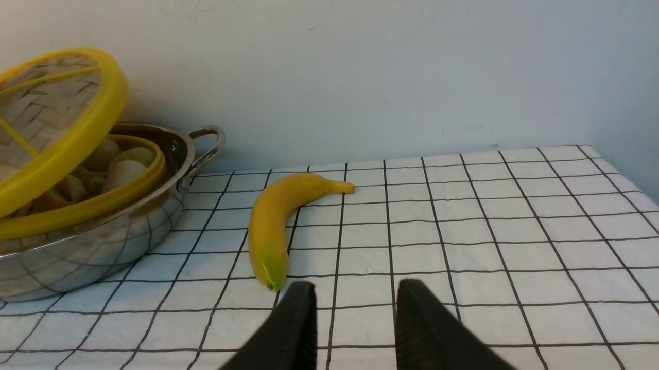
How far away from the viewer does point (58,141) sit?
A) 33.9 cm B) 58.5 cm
A

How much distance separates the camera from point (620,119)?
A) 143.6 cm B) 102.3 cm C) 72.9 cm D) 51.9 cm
D

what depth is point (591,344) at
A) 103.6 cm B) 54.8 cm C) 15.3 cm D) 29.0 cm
D

